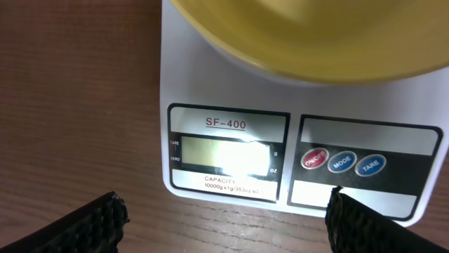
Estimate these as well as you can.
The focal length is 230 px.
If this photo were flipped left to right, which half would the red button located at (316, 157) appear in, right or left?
left

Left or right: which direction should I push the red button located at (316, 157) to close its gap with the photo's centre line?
left

